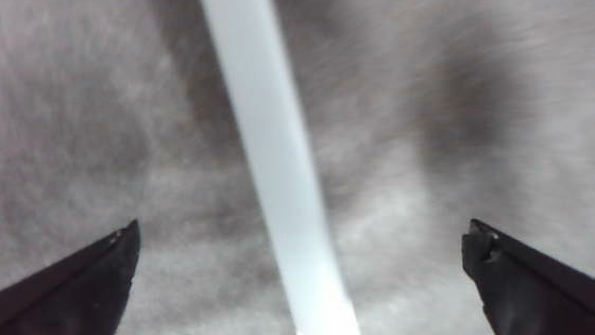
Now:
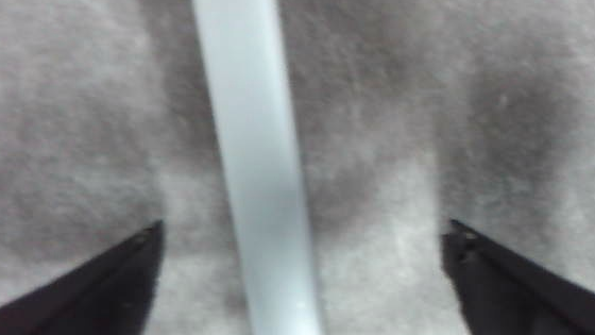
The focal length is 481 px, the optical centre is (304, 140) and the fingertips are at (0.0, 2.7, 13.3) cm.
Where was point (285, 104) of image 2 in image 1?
[293, 101]
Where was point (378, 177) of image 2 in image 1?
[377, 156]
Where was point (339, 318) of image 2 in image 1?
[358, 280]
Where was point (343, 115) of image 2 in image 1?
[343, 106]
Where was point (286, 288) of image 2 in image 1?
[312, 258]
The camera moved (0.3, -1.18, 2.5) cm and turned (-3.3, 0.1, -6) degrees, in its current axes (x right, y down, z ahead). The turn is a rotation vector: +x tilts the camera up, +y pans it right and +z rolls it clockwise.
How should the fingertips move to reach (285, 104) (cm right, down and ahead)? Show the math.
In image 1: (293, 101)
Lens distortion: small
With the camera's turn undone = (293, 101) rotated by (3.3, -0.1, 6) degrees = (298, 72)
Parallax in y = 72 − 104 = -32 px
Pixels from centre = 72 − 140 = -68 px
Depth = (focal length × move down − pixels from centre × move ahead) / parallax = (481 × (-1.18) − (-68) × 2.5) / (-32) = (-567.58 − (-170)) / (-32) = -397.58 / (-32) = 12.4 cm
Right of the camera = (x − centre x) × depth / focal length = (285 − 304) × 12.4 / 481 = -0.5 cm
Down from the camera = (y − centre y) × depth / focal length = (104 − 140) × 12.4 / 481 = -0.9 cm
Offset = (right, down, depth) − fingertips = (-0.5, -0.9, 12.4) − (0.0, 2.7, 13.3) = (-0.5, -3.6, -0.9) cm
If I closed now, would that point be between the fingertips? no
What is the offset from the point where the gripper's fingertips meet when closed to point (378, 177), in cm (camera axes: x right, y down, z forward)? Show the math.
In image 1: (377, 156)
Lens distortion: small
With the camera's turn undone = (377, 156) rotated by (3.3, -0.1, 6) degrees = (375, 136)
Parallax in y = 136 − 177 = -41 px
Pixels from centre = 136 − 140 = -4 px
Depth = (focal length × move down − pixels from centre × move ahead) / parallax = (481 × (-1.18) − (-4) × 2.5) / (-41) = (-567.58 − (-10)) / (-41) = -557.58 / (-41) = 13.6 cm
Right of the camera = (x − centre x) × depth / focal length = (378 − 304) × 13.6 / 481 = 2.1 cm
Down from the camera = (y − centre y) × depth / focal length = (177 − 140) × 13.6 / 481 = 1.0 cm
Offset = (right, down, depth) − fingertips = (2.1, 1.0, 13.6) − (0.0, 2.7, 13.3) = (2.1, -1.7, 0.3) cm
If I closed now, would that point be between the fingertips? maybe
